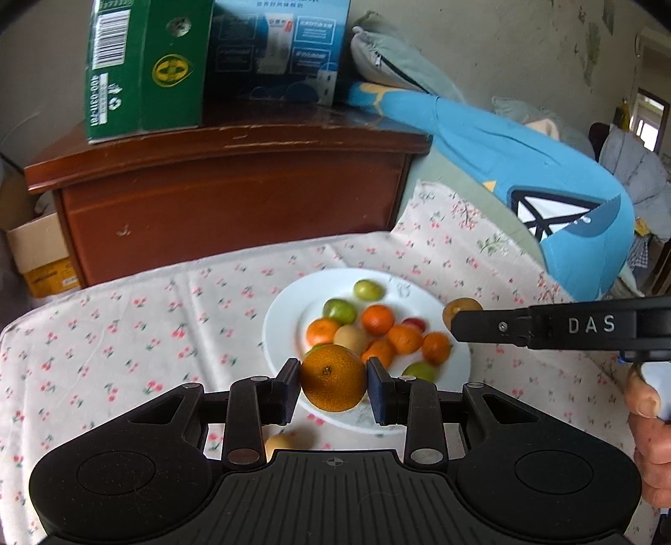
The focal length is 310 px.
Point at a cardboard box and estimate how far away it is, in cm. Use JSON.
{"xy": [269, 48], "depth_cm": 40.5}
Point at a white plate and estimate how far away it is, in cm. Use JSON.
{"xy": [299, 303], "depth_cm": 32.2}
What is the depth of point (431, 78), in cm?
41.9
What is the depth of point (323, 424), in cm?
23.4
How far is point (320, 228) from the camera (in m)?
0.419
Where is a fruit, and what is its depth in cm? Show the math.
Position in the image: (334, 381)
Endpoints: (316, 350), (352, 407)
Size in pixels = √((352 − 316)² + (407 − 350)²) = 67 px
Actual size ≈ 3.1 cm
Depth = focal length × actual size / size in pixels = 310 × 3.1 / 67 = 14.3 cm
